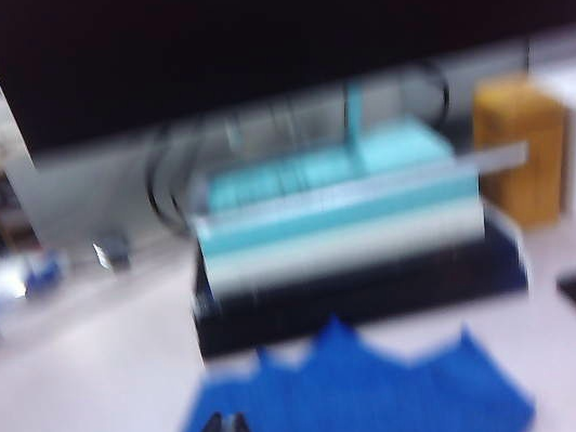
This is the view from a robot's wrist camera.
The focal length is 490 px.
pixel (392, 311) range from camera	0.43 m
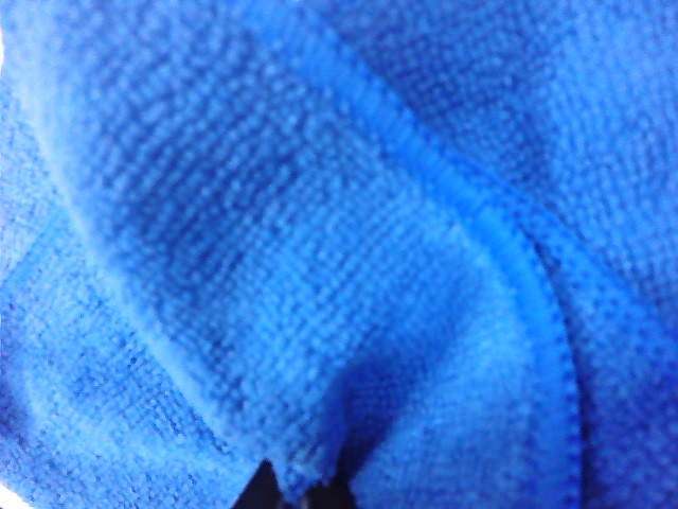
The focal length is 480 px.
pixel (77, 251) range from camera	0.12 m
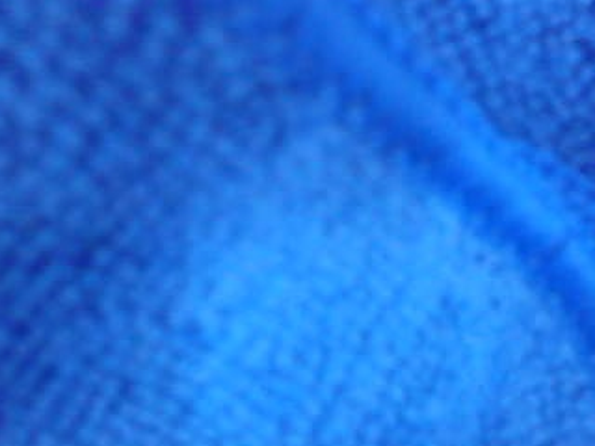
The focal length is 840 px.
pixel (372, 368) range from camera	0.08 m
